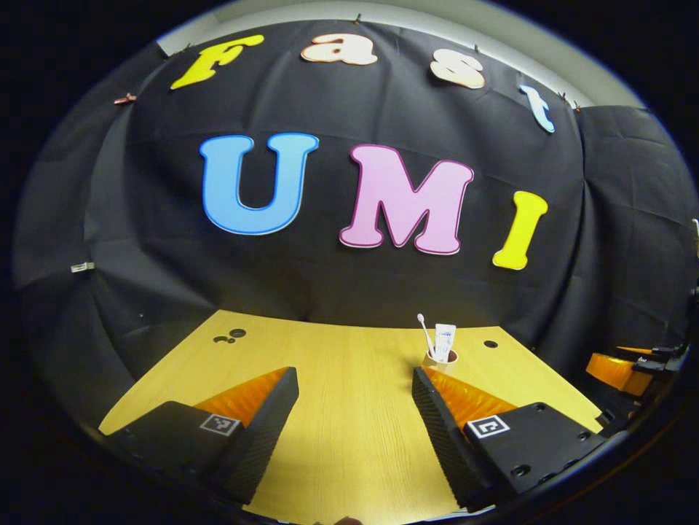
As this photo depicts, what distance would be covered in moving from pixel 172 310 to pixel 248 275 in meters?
0.324

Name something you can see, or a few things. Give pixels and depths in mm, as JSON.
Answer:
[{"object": "black cloth wall", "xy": [330, 284], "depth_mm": 663}, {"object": "pale wooden desk", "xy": [359, 438], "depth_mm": 293}]

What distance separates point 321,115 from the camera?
0.504 metres

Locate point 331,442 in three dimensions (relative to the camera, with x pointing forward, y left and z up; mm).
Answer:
(277, 34, -340)

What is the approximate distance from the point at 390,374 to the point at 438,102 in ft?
2.837

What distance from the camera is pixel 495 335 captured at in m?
0.703

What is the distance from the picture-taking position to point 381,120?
516mm

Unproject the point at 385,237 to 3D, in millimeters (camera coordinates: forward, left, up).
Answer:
(616, -96, 77)

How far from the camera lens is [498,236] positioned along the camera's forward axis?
624mm

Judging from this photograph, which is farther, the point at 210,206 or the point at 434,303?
the point at 434,303

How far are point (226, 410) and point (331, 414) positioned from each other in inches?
14.42

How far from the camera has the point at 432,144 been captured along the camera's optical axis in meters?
0.540

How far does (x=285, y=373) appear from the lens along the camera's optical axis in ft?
0.420

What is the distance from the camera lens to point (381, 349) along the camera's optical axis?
2.002 feet

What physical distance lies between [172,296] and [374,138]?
0.813 meters

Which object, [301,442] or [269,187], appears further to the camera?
[269,187]

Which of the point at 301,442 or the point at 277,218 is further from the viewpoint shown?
the point at 277,218

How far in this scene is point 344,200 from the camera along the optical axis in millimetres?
578
